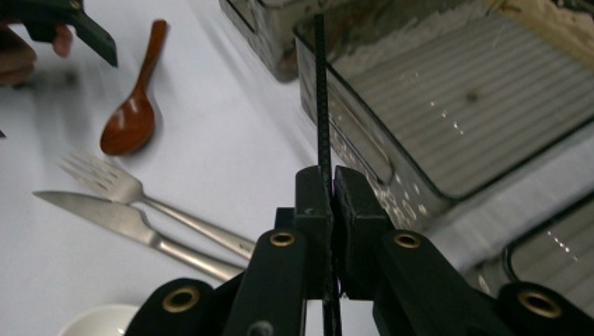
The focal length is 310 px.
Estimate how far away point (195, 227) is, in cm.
21.7
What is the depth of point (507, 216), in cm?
20.6
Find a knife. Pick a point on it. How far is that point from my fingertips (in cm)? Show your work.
Where the fingertips would meet: at (320, 185), depth ≈ 11.2 cm
Knife: at (116, 216), depth ≈ 22.5 cm
Forward = object depth - fingertip depth = 22.5 - 11.2 = 11.3 cm
Right of the fingertips ≈ -14.3 cm
Down from the fingertips ≈ 2.9 cm
Total distance = sqrt(forward^2 + right^2 + down^2) = sqrt(11.3^2 + (-14.3)^2 + 2.9^2) = 18.5 cm
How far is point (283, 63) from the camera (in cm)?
26.3
